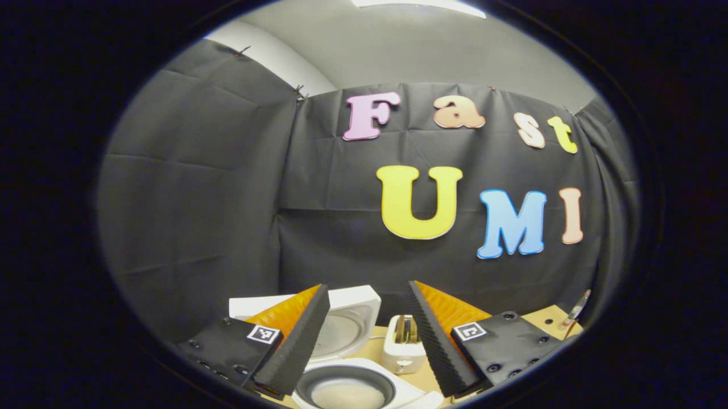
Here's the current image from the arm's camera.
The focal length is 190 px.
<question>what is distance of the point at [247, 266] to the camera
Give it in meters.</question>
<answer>0.654 meters.</answer>
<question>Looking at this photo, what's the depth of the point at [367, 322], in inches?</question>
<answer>11.7 inches.</answer>
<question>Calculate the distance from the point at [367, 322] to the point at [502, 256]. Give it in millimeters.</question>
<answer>655 millimeters.</answer>
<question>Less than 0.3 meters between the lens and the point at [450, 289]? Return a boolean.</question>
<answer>False</answer>
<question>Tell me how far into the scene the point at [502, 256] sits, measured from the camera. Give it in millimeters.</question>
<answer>588 millimeters.</answer>
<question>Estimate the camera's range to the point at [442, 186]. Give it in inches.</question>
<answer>27.6 inches.</answer>
